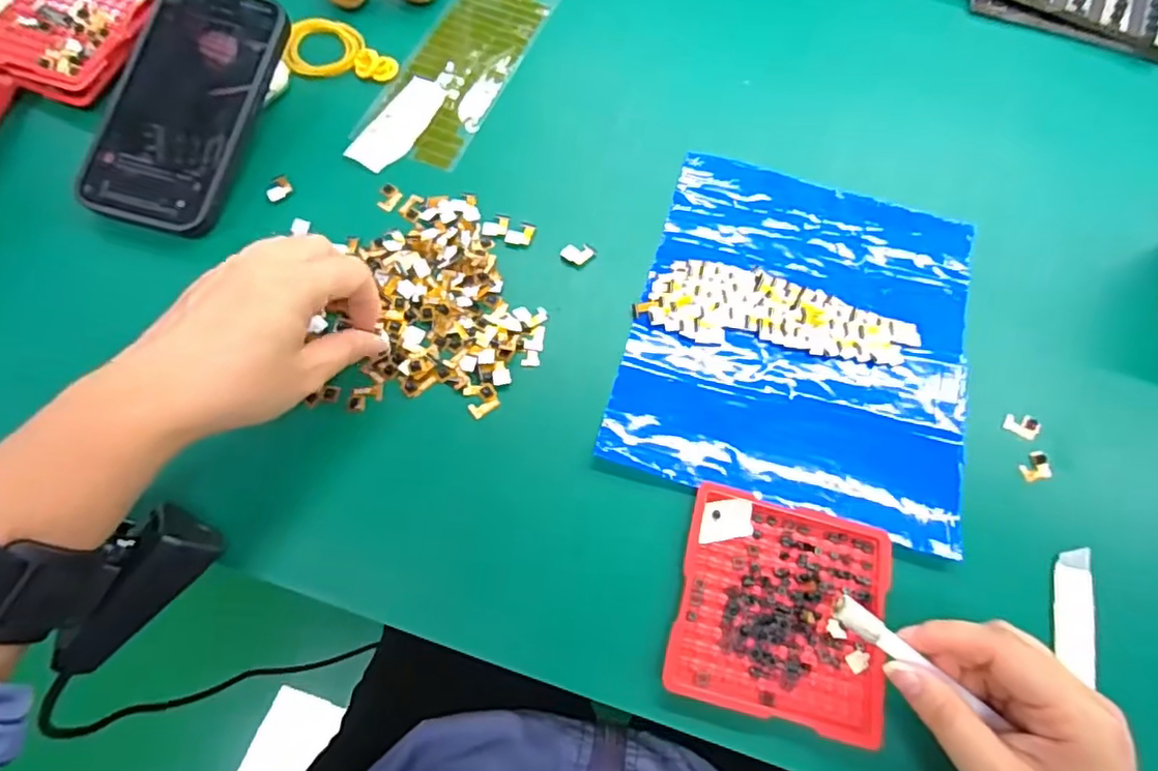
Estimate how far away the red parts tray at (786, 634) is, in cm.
31.4
